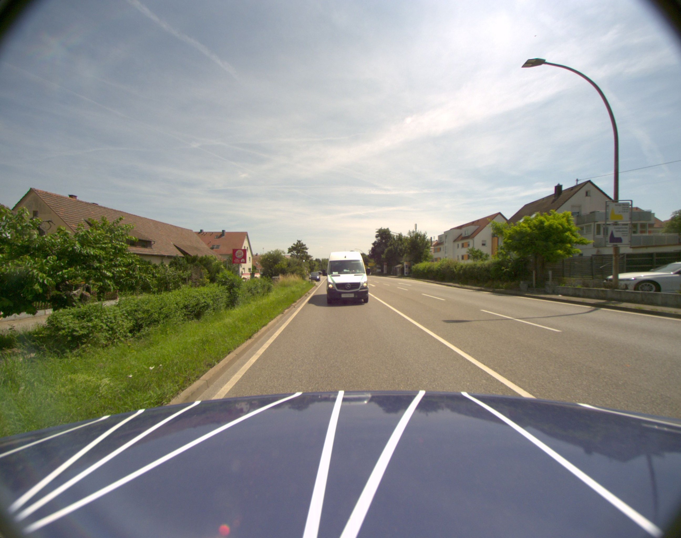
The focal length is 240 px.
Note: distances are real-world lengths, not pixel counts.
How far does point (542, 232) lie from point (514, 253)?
3.07m

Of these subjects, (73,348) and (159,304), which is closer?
(73,348)

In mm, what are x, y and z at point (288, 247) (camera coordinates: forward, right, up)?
(50654, -11201, 5038)

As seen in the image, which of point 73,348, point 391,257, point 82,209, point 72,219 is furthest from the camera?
point 391,257

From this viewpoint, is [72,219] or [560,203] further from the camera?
[560,203]

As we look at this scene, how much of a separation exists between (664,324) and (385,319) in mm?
7424

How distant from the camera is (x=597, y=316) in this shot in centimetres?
755

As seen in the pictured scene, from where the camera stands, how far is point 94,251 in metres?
6.19

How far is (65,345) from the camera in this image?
492cm

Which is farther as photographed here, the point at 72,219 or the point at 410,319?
the point at 72,219

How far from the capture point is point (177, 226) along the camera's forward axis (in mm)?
43363

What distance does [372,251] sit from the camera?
73.7 metres

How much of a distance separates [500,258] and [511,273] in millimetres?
1155

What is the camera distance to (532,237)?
524 inches

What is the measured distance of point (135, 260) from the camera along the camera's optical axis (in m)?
8.52

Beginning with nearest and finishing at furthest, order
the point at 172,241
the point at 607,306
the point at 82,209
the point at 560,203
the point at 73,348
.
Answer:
the point at 73,348 < the point at 607,306 < the point at 82,209 < the point at 560,203 < the point at 172,241

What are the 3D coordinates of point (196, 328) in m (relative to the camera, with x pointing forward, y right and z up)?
(7.50, -4.54, -1.79)

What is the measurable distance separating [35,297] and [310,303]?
8910 millimetres

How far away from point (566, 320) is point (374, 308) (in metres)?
6.18

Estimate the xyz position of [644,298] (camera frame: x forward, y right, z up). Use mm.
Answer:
(8306, 10520, -935)

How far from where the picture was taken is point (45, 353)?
5.68m

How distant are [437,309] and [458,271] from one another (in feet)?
48.1

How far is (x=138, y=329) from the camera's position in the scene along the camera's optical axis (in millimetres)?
6409
